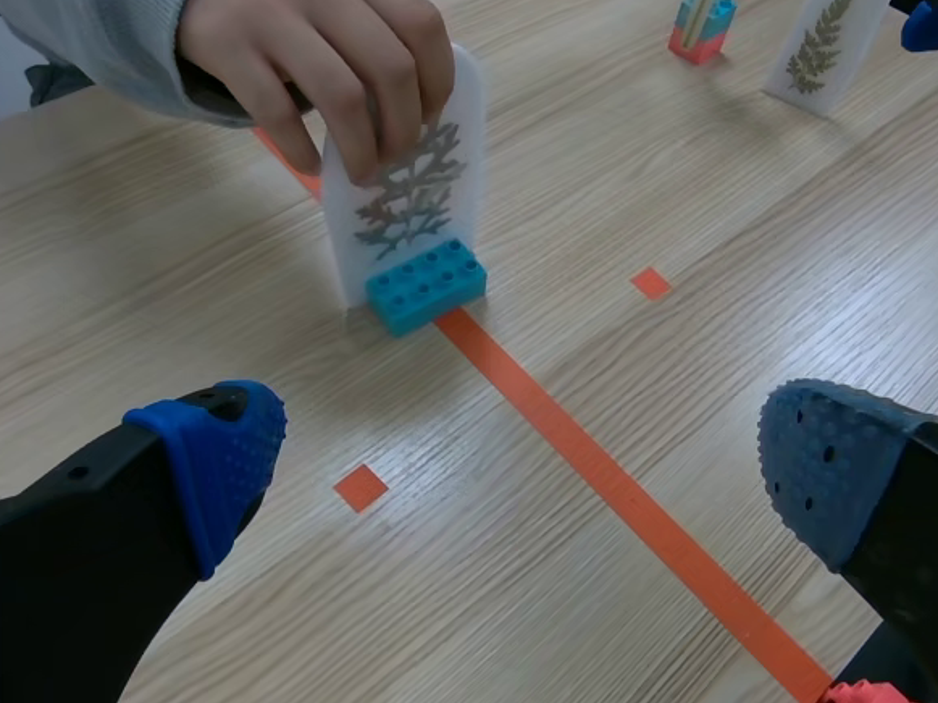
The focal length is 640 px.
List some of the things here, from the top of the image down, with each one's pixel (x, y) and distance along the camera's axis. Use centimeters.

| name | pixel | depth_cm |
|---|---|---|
| red toy brick | [701, 52] | 51.4 |
| orange tape square | [648, 282] | 39.6 |
| blue toy brick | [407, 296] | 35.5 |
| blue toy brick | [830, 453] | 9.5 |
| orange tape square | [360, 488] | 31.9 |

